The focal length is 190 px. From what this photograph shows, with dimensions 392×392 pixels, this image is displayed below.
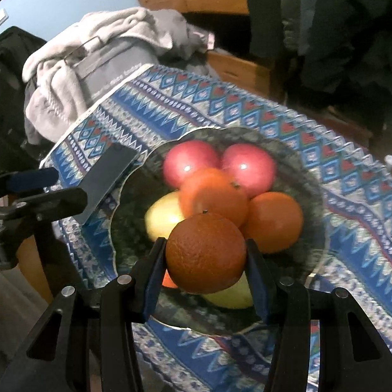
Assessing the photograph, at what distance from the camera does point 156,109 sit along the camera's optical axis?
1.153ft

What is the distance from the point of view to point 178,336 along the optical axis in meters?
0.179

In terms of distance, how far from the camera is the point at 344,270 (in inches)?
5.93

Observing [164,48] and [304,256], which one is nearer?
[304,256]

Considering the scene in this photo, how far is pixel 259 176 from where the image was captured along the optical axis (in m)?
0.186

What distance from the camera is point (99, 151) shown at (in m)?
0.341

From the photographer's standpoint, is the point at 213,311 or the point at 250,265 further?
the point at 213,311

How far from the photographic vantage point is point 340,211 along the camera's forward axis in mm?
187

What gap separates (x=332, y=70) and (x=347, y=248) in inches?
15.01

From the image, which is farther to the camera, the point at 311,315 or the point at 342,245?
the point at 342,245

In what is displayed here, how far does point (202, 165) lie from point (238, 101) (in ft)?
0.547

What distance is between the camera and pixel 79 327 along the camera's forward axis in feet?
0.177

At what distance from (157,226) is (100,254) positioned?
4.48 inches

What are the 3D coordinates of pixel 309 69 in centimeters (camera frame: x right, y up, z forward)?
(25.5, 28.8, 31.5)

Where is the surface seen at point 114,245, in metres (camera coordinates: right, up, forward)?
(-0.093, -0.057, 0.205)

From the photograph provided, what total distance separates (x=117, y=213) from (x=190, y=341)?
0.574 feet

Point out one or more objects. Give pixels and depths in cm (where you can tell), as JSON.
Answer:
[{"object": "dark glass bowl", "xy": [313, 183]}, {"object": "yellow apple", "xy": [164, 217], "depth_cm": 19.7}]

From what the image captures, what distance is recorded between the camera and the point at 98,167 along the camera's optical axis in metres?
0.316
